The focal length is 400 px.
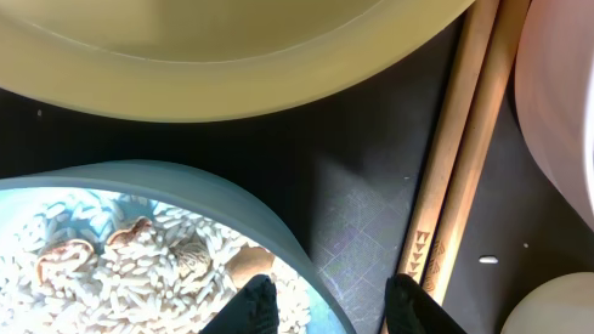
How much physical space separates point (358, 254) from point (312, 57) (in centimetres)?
6.7

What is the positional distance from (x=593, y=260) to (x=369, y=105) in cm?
10.2

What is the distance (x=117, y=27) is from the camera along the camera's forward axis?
103 millimetres

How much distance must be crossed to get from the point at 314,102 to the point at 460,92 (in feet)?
0.140

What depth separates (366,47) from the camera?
9.1 cm

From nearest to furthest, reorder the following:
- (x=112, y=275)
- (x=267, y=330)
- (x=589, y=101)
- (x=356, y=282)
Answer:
1. (x=589, y=101)
2. (x=267, y=330)
3. (x=112, y=275)
4. (x=356, y=282)

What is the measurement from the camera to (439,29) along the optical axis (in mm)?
84

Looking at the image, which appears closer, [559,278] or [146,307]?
[146,307]

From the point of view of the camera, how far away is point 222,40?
103 mm

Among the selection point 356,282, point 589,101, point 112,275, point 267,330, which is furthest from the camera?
point 356,282

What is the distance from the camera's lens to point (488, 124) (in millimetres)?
112

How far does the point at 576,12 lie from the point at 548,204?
74 mm

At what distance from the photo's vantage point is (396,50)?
0.285ft

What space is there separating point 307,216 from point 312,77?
48 millimetres

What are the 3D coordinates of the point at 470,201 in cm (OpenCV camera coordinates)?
(5.5, 1.1, 12.0)

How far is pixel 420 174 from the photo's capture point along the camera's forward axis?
12.1cm

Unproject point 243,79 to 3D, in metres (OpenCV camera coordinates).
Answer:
(-0.013, -0.022, 0.098)

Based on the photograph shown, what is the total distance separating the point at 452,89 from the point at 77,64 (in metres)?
0.098

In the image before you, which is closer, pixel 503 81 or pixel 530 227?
pixel 503 81

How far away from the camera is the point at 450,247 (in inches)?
4.91

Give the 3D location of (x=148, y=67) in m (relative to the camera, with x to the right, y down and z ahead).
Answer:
(-0.037, -0.025, 0.102)

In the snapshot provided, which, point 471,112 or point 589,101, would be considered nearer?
point 589,101

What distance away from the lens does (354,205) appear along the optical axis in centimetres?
12.4
